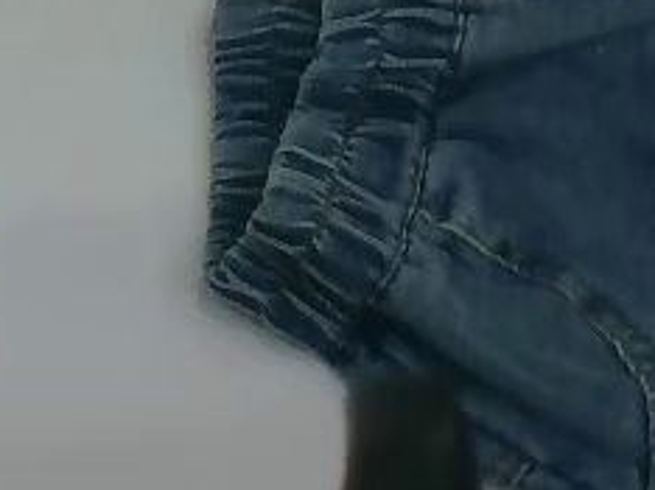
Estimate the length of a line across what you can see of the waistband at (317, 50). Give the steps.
True span ≈ 7.3 cm
Opposite edges: (215, 44), (455, 59)
Span in the image = √((455 - 215)² + (59 - 44)²) = 240 px
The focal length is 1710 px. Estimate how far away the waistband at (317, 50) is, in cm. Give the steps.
Depth = focal length · true span / span in the image = 1710 · 7.3 / 240 = 52.0 cm
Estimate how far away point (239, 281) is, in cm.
47.1
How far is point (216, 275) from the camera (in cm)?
47.2
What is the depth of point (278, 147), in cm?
49.2
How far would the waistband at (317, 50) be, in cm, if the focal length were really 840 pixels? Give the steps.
Depth = focal length · true span / span in the image = 840 · 7.3 / 240 = 25.6 cm
